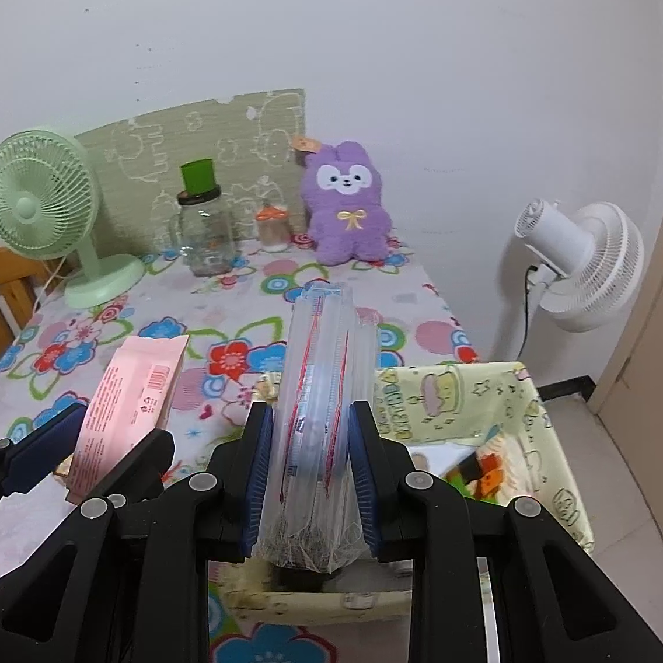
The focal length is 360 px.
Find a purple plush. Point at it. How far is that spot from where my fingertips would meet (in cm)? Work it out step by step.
Where the fingertips would meet: pixel (311, 421), depth ≈ 12.9 cm
Purple plush: pixel (350, 203), depth ≈ 54.8 cm
Forward = object depth − fingertip depth = 54.8 − 12.9 = 41.9 cm
Right of the fingertips ≈ 6.5 cm
Down from the fingertips ≈ -22.5 cm
Straight-line distance = √(forward² + right² + down²) = √(41.9² + 6.5² + (-22.5)²) = 48.0 cm
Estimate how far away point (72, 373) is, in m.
0.409
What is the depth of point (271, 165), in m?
0.620
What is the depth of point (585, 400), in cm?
111.4
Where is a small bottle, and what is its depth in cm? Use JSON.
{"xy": [271, 226], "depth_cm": 60.2}
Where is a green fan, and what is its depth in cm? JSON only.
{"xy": [42, 209], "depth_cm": 39.6}
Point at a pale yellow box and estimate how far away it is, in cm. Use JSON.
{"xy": [505, 407], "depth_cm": 23.9}
